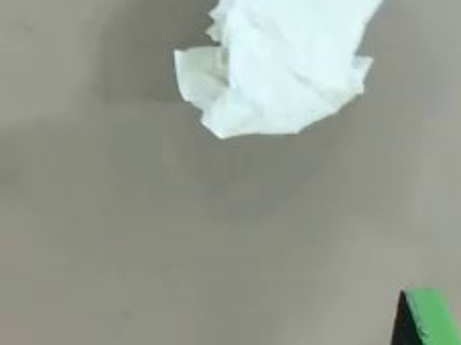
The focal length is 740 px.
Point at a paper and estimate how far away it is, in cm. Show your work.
Pixel: (283, 70)
Opposite edges: (175, 68), (359, 39)
Size in pixels = sqrt((359 - 175)**2 + (68 - 39)**2) = 186 px
True size ~ 5.5 cm
Distance = focal length * true size / size in pixels = 740 * 5.5 / 186 = 21.9 cm
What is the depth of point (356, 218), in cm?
24.8
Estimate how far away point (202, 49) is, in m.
0.22
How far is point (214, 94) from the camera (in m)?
0.21
